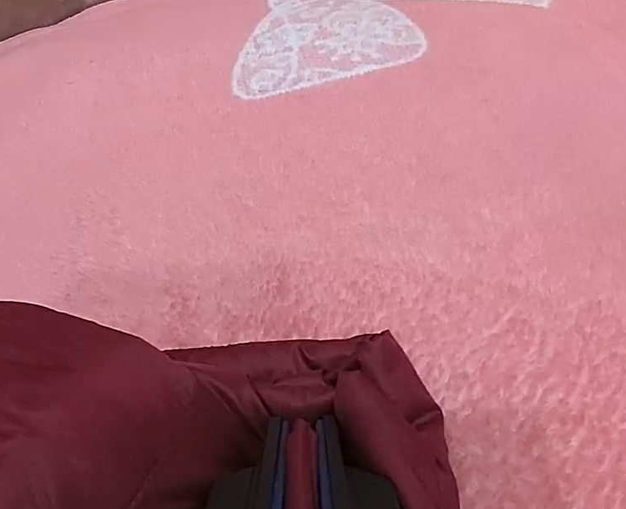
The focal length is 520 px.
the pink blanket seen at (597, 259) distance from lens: 15 cm
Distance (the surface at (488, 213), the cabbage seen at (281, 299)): no cabbage in view
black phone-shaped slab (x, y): not in this picture
